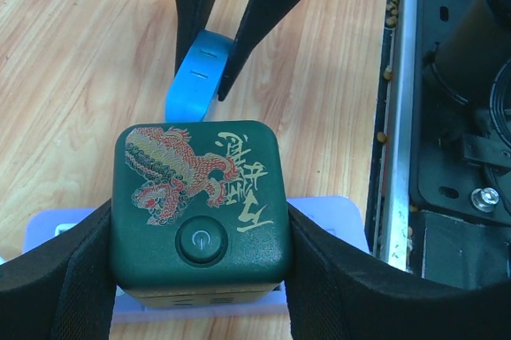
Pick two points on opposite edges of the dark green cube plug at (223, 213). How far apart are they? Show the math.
Physical size: about 5.4 cm
Endpoints: (112, 217), (286, 211)
Size in pixels = sqrt((286 - 112)^2 + (217 - 211)^2) = 174 px
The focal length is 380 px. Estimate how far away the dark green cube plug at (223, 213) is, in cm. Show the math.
Distance from the camera = focal length * physical size / size in pixels = 380 * 5.4 / 174 = 11.8 cm
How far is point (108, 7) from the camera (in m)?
0.286
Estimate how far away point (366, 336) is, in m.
0.070
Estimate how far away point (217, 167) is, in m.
0.124
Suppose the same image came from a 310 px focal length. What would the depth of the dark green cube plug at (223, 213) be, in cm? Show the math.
Distance from the camera = focal length * physical size / size in pixels = 310 * 5.4 / 174 = 9.6 cm
